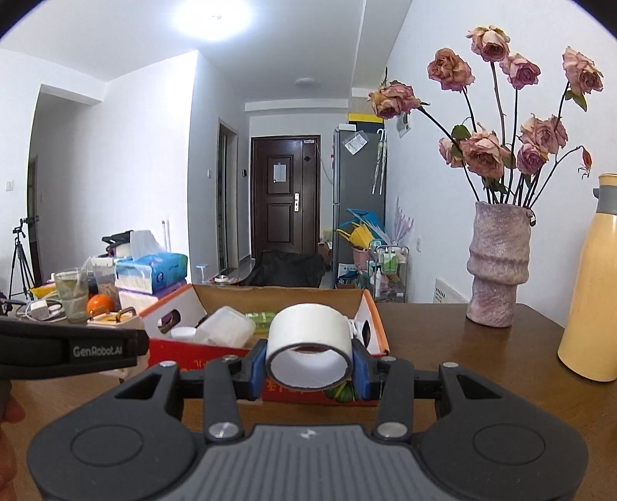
What distance separates point [73, 280] from the camera in feet? Format: JSON
Answer: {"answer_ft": 1.5}
Tell me the distance between the camera and point [284, 319]. Measure in feet. Format: JSON
Answer: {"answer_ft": 0.4}
Camera distance of point [366, 63] in feet? Format: JSON
Answer: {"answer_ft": 7.9}
Check whether the distance from the camera to point [67, 259] is below 20 feet. Format: JSON
Answer: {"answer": true}
What's the 3D distance point [284, 319] to point [67, 259] in feet? Format: JSON
Answer: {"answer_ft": 13.6}
Say the depth of point [360, 106]. Measure in feet. Format: JSON
Answer: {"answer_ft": 10.5}
